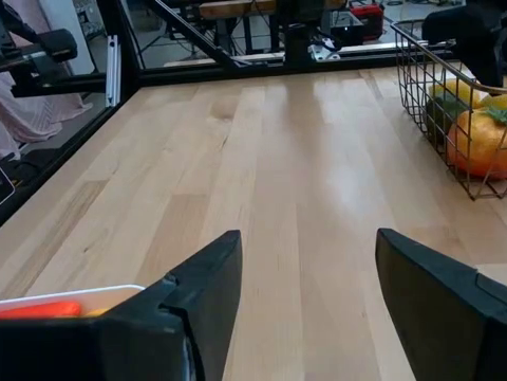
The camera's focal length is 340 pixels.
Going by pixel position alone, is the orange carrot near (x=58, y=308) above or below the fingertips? below
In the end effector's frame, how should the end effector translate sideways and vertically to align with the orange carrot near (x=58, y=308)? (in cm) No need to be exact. left by 12 centimeters; down by 6 centimeters
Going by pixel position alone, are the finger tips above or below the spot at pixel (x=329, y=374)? above
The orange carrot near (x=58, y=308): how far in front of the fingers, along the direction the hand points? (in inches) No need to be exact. 2 inches
